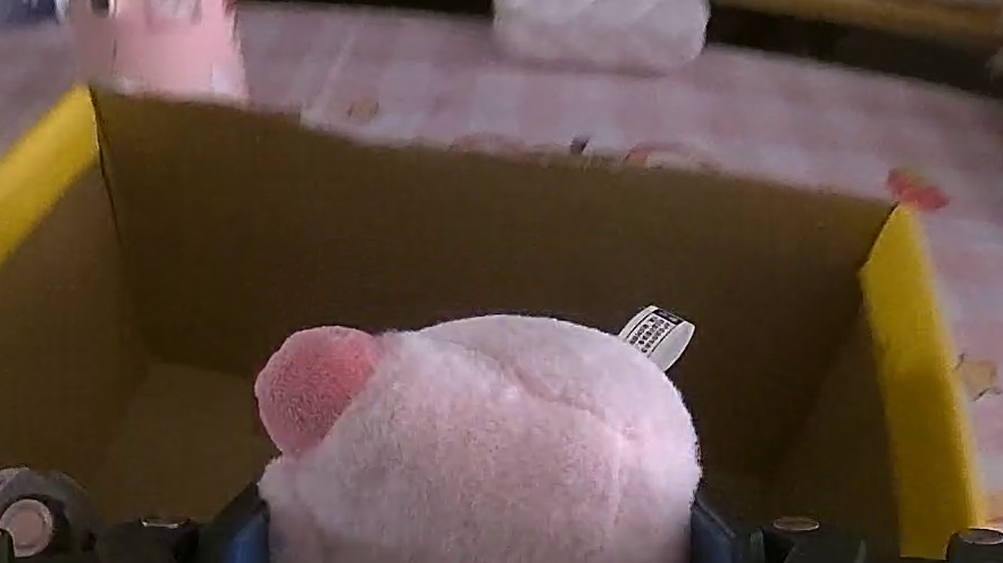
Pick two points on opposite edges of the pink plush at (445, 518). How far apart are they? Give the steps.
Actual size: about 5.4 cm
Edges: (270, 525), (690, 510)
Size in the image = sqrt((690 - 270)^2 + (525 - 510)^2) = 420 px
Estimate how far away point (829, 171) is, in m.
0.428
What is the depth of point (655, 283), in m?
0.226
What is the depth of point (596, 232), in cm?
22.1
